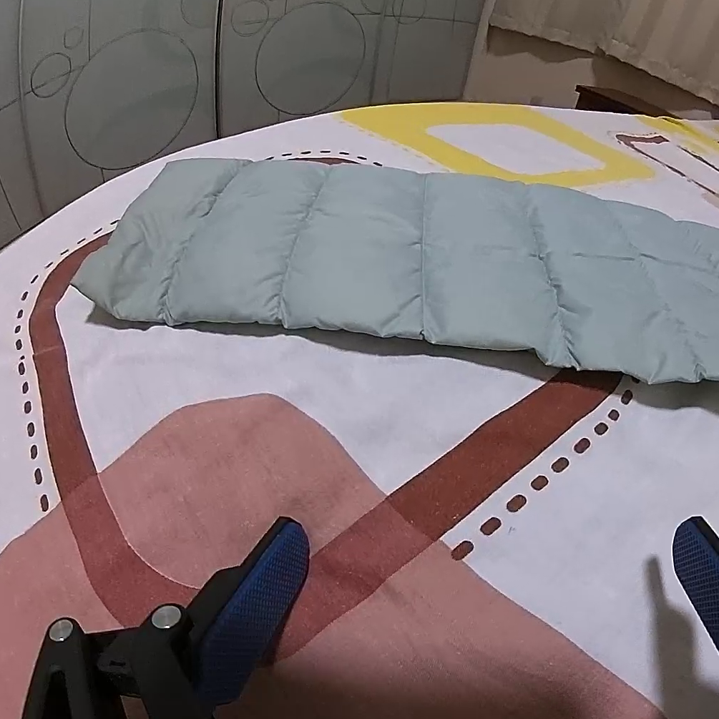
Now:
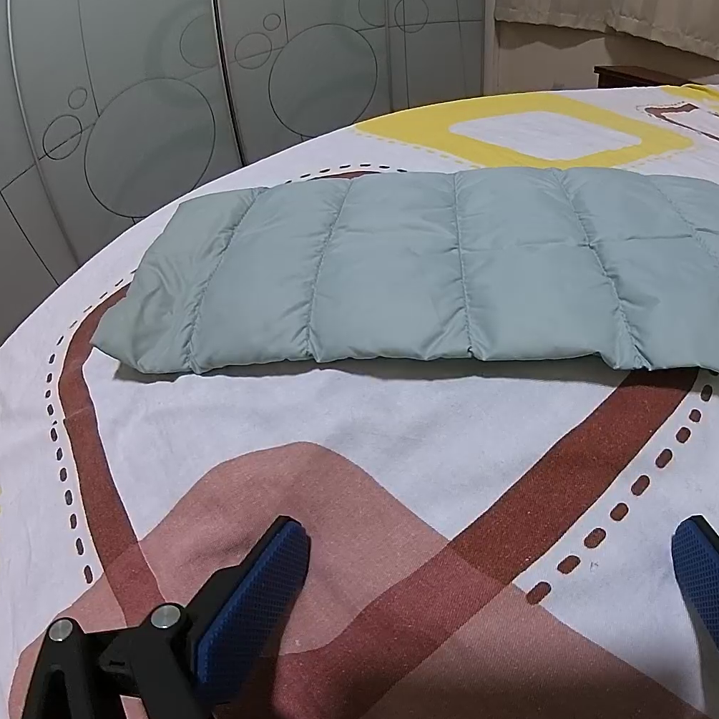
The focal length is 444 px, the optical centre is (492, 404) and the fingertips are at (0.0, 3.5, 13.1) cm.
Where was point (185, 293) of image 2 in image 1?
[165, 249]
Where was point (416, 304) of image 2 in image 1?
[377, 288]
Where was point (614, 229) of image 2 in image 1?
[563, 244]
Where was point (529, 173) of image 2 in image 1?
[494, 184]
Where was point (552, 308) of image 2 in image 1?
[498, 306]
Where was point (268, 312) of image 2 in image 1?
[244, 278]
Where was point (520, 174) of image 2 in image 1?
[486, 183]
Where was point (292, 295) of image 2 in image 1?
[267, 265]
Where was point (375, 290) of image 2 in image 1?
[344, 271]
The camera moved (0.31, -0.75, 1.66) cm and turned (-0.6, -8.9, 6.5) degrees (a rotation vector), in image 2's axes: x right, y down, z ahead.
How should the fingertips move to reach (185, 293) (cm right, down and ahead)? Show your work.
Same point in image 1: (165, 249)
Lens distortion: too large to triangulate
Depth ≈ 14.5 cm
Right of the camera ≈ -12.6 cm
Down from the camera ≈ -4.5 cm
From the fingertips = (right, down, depth) − fingertips = (-12.6, -4.5, 14.5) − (0.0, 3.5, 13.1) = (-12.6, -8.0, 1.4) cm
Is that point where the fingertips would close? no
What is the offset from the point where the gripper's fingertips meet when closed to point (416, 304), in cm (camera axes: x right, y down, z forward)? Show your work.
Same point in image 1: (377, 288)
Lens distortion: too large to triangulate
Depth ≈ 14.1 cm
Right of the camera ≈ -2.5 cm
Down from the camera ≈ -3.3 cm
From the fingertips = (right, down, depth) − fingertips = (-2.5, -3.3, 14.1) − (0.0, 3.5, 13.1) = (-2.5, -6.8, 1.0) cm
Is that point where the fingertips would close? no
